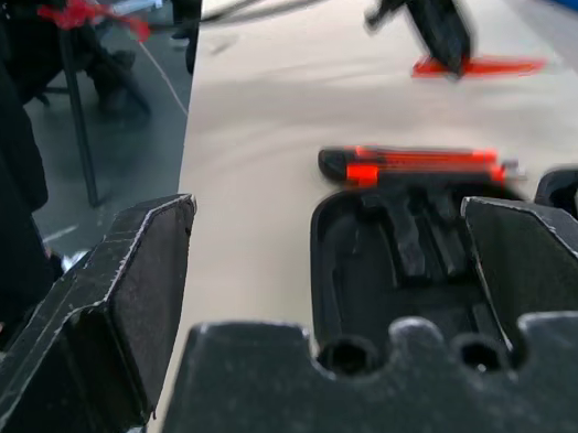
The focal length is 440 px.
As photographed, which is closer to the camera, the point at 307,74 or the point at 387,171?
the point at 387,171

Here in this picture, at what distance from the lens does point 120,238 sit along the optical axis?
6.9 centimetres

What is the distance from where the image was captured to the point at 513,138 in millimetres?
351

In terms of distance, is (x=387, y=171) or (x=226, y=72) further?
(x=226, y=72)

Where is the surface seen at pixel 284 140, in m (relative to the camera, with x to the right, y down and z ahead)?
(-0.004, -0.064, 0.366)

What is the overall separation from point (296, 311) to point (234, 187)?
115 millimetres

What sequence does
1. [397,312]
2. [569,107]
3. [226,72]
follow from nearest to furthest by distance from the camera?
[397,312]
[569,107]
[226,72]

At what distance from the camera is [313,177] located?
13.17 inches

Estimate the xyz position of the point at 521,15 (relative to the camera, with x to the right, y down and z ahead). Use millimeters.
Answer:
(283, -245, 510)

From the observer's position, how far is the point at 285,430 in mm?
40

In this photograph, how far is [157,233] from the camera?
0.248 ft

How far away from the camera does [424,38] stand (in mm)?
331

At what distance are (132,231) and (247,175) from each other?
10.74 inches

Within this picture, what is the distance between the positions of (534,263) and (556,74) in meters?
0.437

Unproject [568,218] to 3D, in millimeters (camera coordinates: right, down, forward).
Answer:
(47, 0, 71)

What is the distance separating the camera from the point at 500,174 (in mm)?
311

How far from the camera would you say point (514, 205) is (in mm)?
81

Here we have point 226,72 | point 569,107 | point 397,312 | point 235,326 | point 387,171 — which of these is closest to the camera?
point 235,326

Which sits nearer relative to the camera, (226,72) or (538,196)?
(538,196)

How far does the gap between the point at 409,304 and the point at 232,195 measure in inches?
5.93

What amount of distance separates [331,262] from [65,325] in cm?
20.8

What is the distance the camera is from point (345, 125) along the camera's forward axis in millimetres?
373

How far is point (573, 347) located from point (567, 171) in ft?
0.934
